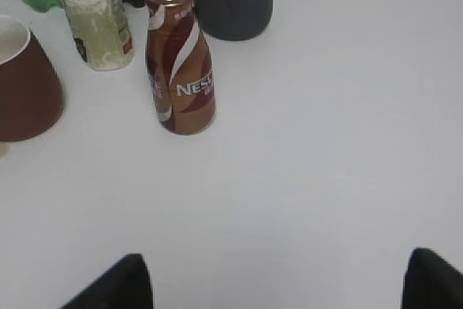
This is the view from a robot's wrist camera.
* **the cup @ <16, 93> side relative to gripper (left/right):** Left
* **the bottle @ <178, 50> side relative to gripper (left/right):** Left
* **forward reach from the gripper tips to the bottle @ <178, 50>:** 30.1 centimetres
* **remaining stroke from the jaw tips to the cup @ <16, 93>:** 30.7 centimetres
